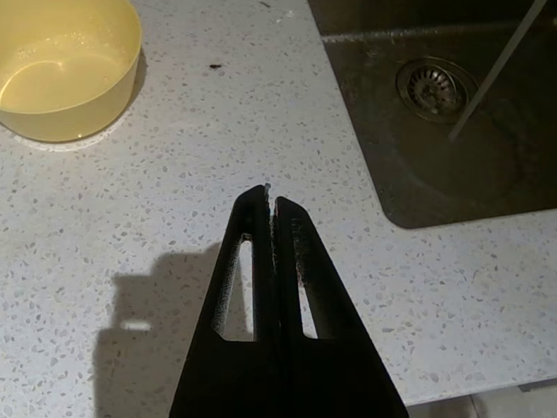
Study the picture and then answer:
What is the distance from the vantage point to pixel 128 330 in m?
0.257

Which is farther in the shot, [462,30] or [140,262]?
[462,30]

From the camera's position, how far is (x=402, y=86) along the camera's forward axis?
0.667 metres

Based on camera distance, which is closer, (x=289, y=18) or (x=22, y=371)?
(x=22, y=371)

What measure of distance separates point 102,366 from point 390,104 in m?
0.525

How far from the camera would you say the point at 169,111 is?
330 millimetres

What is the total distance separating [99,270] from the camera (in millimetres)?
270

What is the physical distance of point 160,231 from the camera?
11.33 inches

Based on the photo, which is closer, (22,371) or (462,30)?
(22,371)

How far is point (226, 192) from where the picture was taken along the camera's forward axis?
0.307 metres

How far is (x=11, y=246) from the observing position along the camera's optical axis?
0.875ft

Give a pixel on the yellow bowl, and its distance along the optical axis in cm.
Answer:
[44, 54], 33.6 cm

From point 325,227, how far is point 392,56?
461mm

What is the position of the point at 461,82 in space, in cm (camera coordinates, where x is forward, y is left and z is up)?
(68.4, -25.1, 17.5)

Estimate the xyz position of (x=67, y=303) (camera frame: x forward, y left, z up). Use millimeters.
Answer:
(256, 123, -55)

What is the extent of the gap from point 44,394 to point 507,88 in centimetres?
68.6

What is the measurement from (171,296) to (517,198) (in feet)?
1.613

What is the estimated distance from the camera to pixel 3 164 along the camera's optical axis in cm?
29.2
